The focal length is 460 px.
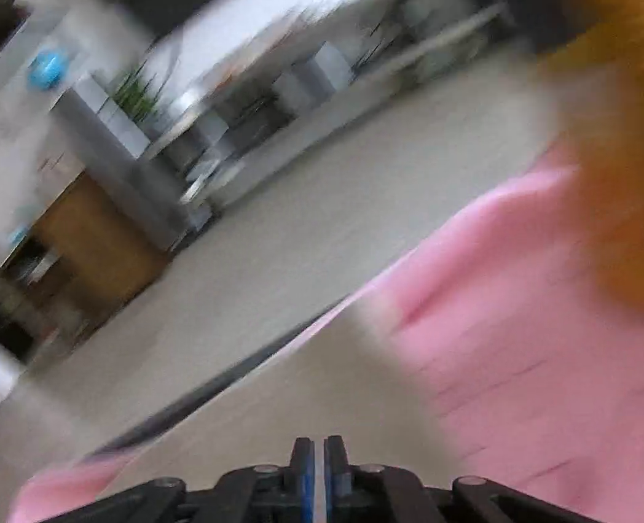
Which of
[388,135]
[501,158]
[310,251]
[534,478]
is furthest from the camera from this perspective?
[388,135]

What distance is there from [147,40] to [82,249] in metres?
1.007

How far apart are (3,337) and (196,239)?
2.325 m

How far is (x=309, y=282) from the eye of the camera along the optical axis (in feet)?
3.833

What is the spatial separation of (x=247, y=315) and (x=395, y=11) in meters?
1.469

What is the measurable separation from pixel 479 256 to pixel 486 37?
1.969 m

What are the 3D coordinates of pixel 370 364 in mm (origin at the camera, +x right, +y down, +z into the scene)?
(22, 46, 201)

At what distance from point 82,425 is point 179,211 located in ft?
3.423

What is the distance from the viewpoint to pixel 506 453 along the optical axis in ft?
0.462

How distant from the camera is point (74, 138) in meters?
1.838

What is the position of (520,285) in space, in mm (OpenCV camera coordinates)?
(92, 8, 198)

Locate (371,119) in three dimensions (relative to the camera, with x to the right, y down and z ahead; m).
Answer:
(0.206, -0.609, 1.876)

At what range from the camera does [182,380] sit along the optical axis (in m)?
1.189

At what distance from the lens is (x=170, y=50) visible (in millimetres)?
1849

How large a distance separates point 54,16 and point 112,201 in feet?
3.230

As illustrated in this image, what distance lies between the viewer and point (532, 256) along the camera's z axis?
0.676 feet

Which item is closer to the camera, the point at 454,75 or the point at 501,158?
the point at 501,158

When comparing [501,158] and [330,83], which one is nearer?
[501,158]

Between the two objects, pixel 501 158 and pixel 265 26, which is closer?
pixel 501 158

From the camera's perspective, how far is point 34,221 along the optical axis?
185.2 centimetres

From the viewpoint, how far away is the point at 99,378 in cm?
160.6

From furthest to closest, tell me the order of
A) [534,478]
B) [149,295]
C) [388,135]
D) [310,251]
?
[149,295] > [388,135] > [310,251] > [534,478]

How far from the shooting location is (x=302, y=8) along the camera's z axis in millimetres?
1765
